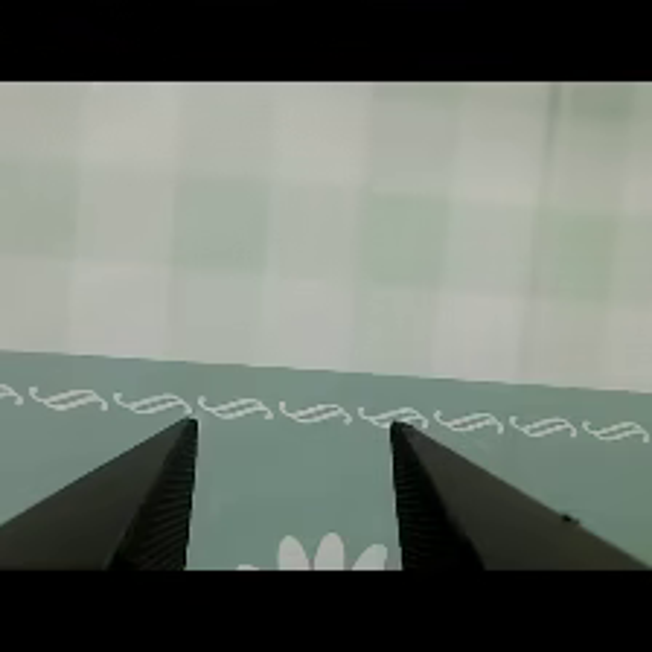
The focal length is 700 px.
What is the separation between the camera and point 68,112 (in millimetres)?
285

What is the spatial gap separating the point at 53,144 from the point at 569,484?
0.268 m

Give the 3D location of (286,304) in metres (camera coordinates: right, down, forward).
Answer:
(-0.007, -0.014, 0.299)

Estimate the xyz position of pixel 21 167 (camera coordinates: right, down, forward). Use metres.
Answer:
(-0.115, -0.069, 0.285)

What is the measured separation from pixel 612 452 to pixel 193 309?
19.9cm

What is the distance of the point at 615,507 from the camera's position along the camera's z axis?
0.320 metres

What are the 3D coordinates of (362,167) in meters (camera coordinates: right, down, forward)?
(0.025, -0.073, 0.298)

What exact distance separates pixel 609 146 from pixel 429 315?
0.360 ft

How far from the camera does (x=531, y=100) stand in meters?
0.304

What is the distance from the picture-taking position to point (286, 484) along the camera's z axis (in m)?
0.304

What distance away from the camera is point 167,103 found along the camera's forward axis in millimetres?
288

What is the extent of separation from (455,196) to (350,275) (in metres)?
0.057

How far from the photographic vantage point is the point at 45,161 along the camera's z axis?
0.286 m

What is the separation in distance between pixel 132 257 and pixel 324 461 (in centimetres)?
11.9

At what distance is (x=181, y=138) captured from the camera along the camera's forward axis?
0.290 m

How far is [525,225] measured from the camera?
30.7 centimetres

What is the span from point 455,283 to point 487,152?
0.192 feet

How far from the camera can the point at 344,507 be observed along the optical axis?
30.7 cm
